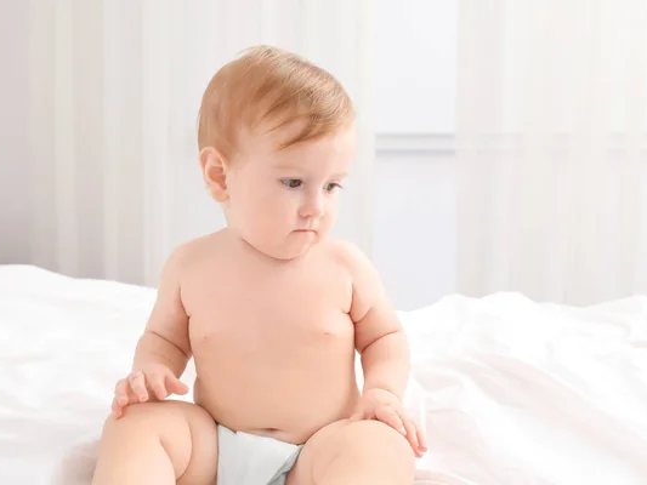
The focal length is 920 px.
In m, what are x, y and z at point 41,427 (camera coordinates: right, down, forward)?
(-0.34, 0.22, 1.10)

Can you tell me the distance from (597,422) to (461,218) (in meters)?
1.47

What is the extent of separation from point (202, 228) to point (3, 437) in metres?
1.66

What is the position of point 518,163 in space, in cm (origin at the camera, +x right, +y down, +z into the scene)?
(54, -22, 256)

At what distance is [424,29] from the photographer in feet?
8.76

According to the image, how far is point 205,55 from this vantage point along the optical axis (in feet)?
8.50

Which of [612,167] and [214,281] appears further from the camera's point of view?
[612,167]

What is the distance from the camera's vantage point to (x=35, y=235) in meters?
2.71

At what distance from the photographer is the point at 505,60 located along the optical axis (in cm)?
252

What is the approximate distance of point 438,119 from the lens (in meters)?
2.73

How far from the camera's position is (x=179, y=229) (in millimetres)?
2678

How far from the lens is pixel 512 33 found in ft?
8.21

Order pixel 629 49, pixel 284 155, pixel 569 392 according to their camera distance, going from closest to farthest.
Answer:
pixel 284 155 < pixel 569 392 < pixel 629 49

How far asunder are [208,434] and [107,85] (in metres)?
1.81

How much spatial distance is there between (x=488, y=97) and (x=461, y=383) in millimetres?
1395

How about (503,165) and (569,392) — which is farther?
(503,165)

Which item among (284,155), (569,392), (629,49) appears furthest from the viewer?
(629,49)

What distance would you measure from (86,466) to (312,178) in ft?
1.32

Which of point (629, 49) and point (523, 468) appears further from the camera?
point (629, 49)

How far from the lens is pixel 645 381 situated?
4.18ft

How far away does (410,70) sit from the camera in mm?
2700

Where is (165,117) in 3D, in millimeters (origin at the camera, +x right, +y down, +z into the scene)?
(-450, -359, 2615)

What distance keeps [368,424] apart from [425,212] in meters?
1.89
